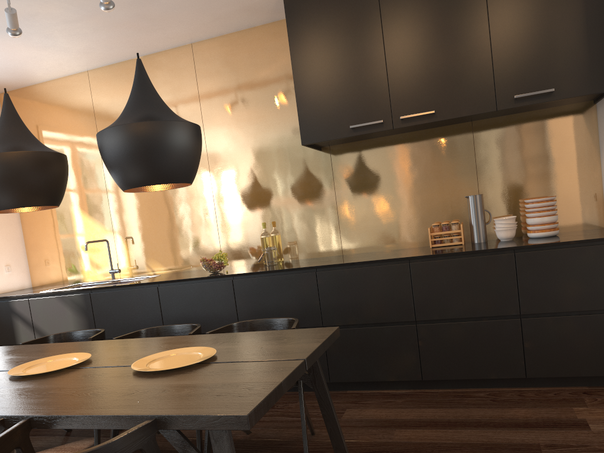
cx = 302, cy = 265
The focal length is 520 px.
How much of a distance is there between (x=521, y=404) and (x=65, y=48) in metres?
4.17

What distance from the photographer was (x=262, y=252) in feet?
14.4

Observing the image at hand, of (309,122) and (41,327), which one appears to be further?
(41,327)

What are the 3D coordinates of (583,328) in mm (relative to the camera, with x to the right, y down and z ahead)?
(1656, 372, 3073)

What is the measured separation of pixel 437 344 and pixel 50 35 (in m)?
3.54

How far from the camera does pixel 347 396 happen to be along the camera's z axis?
3492mm

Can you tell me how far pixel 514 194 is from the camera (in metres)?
3.75

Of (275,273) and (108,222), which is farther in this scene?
(108,222)

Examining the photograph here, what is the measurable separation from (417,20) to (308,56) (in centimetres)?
75

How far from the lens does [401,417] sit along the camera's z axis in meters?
3.03

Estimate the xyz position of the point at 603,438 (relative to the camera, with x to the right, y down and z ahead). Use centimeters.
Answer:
(143, 82, 248)

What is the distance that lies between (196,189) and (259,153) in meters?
0.66

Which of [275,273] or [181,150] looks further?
[275,273]

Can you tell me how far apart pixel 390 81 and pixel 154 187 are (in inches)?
75.6

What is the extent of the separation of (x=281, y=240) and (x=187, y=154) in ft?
7.67

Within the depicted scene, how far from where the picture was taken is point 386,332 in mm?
3440

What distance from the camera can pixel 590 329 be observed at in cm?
306

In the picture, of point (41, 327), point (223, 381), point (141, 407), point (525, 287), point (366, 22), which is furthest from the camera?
point (41, 327)

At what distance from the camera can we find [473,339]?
327cm

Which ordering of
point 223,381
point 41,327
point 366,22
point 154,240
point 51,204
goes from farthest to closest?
1. point 154,240
2. point 41,327
3. point 366,22
4. point 51,204
5. point 223,381

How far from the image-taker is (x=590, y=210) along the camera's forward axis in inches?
142

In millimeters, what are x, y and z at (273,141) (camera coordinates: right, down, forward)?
(-228, -1015, 4254)

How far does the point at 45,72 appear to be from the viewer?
4.63 metres
